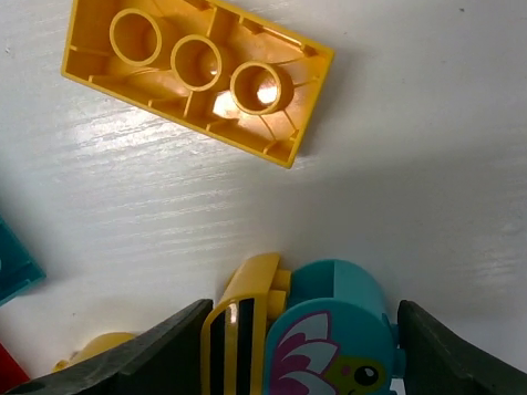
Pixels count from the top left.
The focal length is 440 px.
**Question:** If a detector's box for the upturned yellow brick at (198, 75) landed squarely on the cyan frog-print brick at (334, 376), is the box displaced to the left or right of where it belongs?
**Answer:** Right

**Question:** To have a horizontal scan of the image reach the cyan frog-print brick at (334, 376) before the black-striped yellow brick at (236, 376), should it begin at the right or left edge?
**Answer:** Right

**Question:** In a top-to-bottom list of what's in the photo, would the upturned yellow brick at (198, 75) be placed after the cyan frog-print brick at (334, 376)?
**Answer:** No

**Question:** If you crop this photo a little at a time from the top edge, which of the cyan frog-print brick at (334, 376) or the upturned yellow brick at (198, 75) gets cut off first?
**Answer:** The upturned yellow brick

